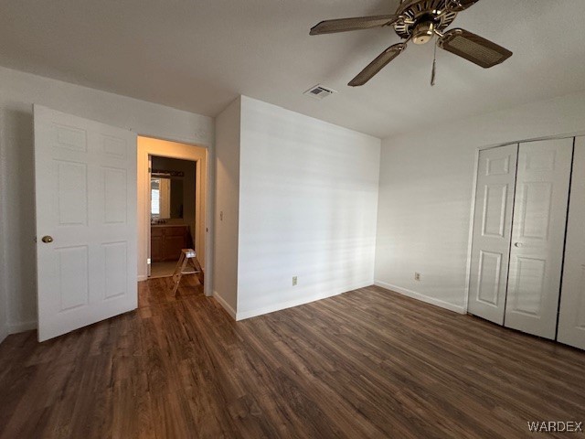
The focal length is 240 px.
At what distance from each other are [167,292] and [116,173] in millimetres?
1779

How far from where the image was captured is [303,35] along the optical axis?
164 cm

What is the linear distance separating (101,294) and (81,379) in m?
1.02

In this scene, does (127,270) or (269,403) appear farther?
(127,270)

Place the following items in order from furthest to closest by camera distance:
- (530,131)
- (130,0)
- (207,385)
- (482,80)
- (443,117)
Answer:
1. (443,117)
2. (530,131)
3. (482,80)
4. (207,385)
5. (130,0)

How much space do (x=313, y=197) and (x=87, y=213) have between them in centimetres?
249

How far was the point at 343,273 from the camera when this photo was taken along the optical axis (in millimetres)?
3682

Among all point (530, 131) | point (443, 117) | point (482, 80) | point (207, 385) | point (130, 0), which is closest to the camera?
point (130, 0)

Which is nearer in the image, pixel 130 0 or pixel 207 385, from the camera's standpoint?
pixel 130 0

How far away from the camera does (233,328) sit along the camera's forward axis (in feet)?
8.25

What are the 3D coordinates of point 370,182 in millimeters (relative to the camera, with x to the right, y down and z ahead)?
(1285, -609, 3959)

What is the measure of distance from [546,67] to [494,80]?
32 centimetres

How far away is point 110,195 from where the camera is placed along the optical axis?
2.58 meters

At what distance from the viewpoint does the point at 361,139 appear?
12.3 ft

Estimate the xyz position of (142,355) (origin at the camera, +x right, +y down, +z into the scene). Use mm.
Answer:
(-1265, 1142, 2025)

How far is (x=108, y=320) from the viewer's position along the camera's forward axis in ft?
8.55

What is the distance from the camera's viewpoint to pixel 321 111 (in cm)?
293

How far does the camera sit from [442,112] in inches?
112

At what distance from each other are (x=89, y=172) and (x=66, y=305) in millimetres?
1296

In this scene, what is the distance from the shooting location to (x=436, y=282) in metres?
3.29

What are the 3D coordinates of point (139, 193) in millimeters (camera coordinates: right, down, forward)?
(-2422, -412, 3809)

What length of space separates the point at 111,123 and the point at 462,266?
4480 mm

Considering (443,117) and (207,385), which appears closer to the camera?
(207,385)
